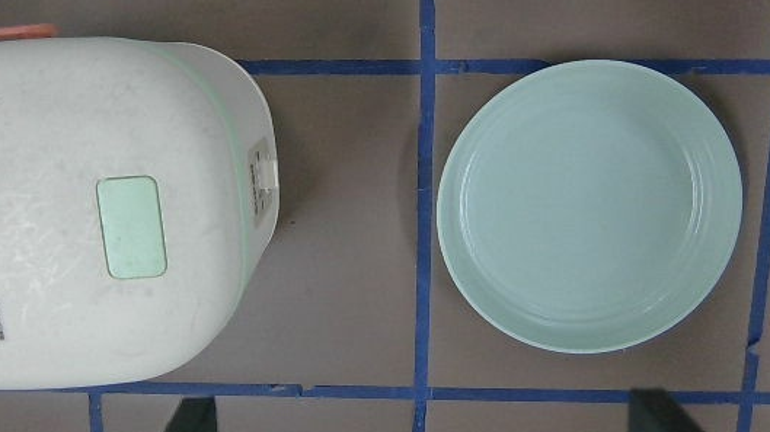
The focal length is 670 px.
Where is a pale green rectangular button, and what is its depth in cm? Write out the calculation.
Position in the image: (130, 213)
Edges: (125, 178), (138, 277)
Size in pixels = √((138 − 125)² + (277 − 178)²) = 100 px
Physical size ≈ 4.5 cm
Depth = focal length × physical size / size in pixels = 670 × 4.5 / 100 = 30.1 cm
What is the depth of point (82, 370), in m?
0.312
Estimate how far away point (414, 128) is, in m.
0.468
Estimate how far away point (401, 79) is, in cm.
46.2
